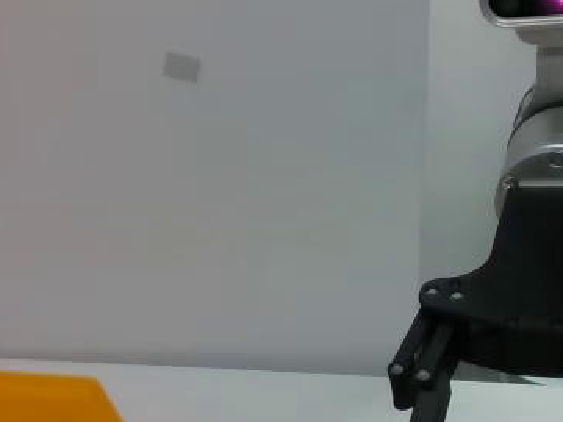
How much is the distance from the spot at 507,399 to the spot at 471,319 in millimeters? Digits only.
391

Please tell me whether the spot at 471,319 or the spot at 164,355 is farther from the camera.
spot at 164,355

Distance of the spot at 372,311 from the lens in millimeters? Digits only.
825

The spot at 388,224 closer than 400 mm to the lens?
Nope.

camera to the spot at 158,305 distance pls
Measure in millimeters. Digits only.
845

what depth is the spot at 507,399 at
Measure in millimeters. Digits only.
769

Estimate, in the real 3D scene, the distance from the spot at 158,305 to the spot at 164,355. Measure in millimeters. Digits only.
48

